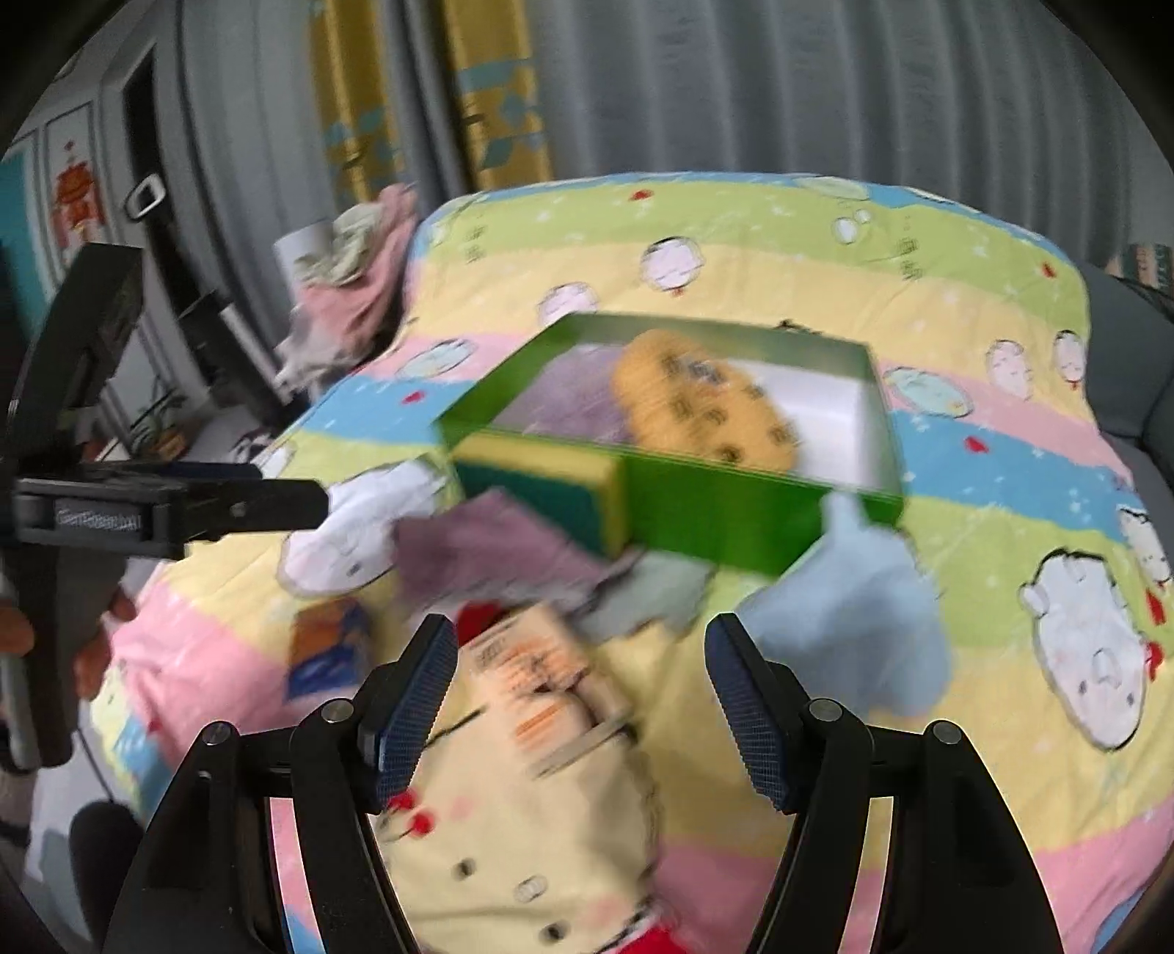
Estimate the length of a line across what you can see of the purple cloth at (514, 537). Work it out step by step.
Actual span: about 5.5 cm
Edges: (513, 604), (515, 500)
Span in the image = sqrt((515 - 513)^2 + (604 - 500)^2) = 104 px
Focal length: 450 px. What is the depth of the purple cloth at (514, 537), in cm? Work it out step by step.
Distance from the camera = focal length * actual span / span in the image = 450 * 5.5 / 104 = 23.8 cm
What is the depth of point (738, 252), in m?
0.46
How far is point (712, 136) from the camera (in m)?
0.66
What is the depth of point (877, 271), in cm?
40.2
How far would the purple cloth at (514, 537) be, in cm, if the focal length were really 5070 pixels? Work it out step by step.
Distance from the camera = focal length * actual span / span in the image = 5070 * 5.5 / 104 = 268.1 cm
